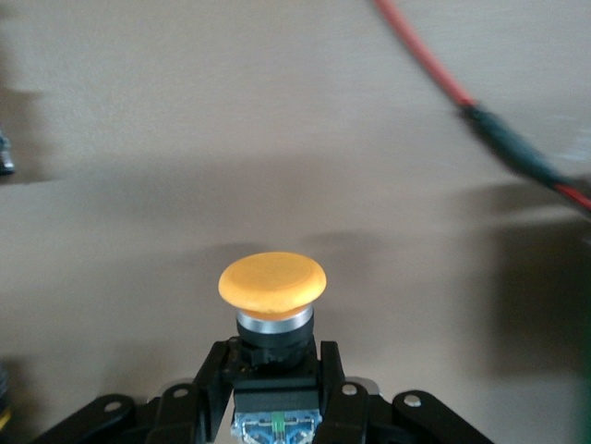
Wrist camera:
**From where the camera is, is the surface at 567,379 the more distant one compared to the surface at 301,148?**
yes

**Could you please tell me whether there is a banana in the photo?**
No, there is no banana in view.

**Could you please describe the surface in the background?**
It is a plain, smooth greyish-beige surface with soft shadows on it.

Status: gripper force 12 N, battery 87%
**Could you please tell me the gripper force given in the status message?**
12 N

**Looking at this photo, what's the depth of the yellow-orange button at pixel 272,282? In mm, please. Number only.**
134

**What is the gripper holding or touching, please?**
A yellow-orange mushroom-shaped push button

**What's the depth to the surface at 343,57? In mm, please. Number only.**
161

